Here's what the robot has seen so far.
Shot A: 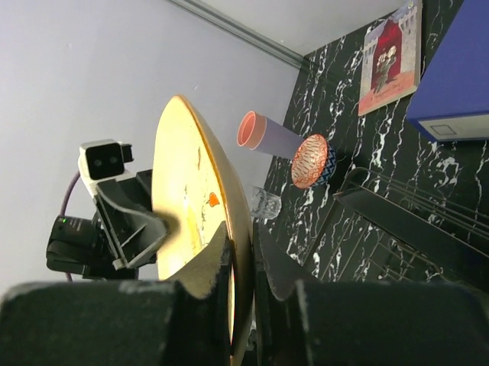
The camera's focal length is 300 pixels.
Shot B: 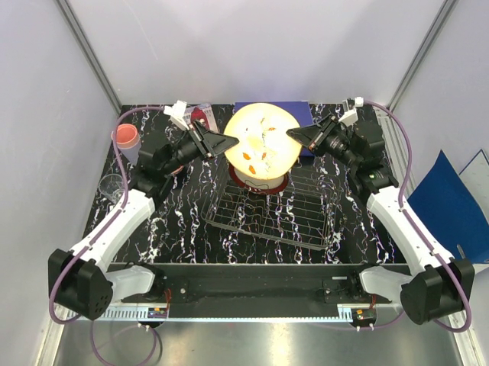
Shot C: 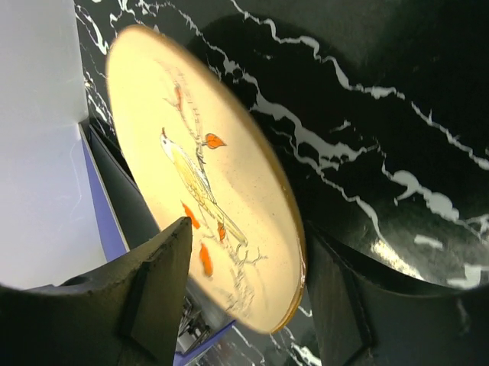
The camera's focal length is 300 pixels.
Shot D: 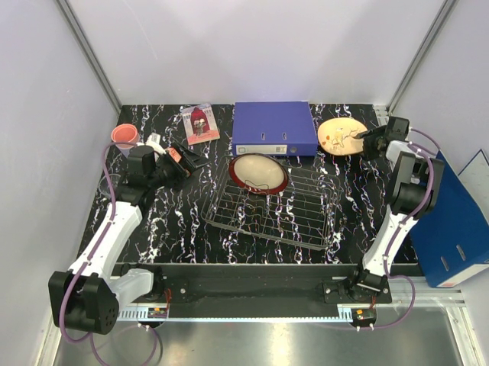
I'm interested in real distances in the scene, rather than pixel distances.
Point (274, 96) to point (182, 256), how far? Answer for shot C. Best guess: 9.0 cm.
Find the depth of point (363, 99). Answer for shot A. Point (363, 99) sits about 60.0 cm away.
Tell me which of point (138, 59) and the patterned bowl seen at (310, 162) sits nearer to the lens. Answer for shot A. The patterned bowl seen at (310, 162).
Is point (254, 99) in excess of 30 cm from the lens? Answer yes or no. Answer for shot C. No.
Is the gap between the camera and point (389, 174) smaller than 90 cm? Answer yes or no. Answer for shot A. Yes.
